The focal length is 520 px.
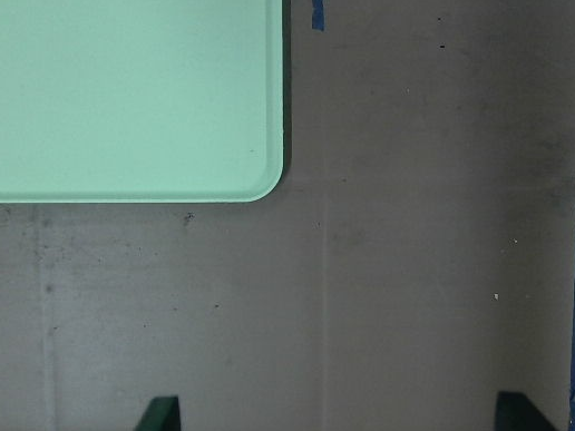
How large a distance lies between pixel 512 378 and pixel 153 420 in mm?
419

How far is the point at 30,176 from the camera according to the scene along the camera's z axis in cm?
44.8

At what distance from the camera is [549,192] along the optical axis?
453 millimetres

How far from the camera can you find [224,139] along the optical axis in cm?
45.0

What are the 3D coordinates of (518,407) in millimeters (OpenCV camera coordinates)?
(60, 49, 132)

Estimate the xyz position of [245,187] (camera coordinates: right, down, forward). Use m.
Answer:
(-0.036, -0.024, 0.452)

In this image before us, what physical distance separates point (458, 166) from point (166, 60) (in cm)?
26.8

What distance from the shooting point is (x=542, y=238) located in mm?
455

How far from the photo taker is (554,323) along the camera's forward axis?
18.08 inches

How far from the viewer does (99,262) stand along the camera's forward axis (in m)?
0.456

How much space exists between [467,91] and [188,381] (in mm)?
354

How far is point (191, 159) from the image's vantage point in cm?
45.1

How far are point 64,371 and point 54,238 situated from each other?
11.8cm

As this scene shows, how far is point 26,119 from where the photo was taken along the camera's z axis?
445 mm

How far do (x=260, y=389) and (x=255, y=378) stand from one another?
11 millimetres

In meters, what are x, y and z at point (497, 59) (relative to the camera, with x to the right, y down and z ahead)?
(0.182, -0.135, 0.446)

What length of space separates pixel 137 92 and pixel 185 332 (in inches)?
8.36

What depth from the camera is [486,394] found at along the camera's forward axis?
46.3 cm
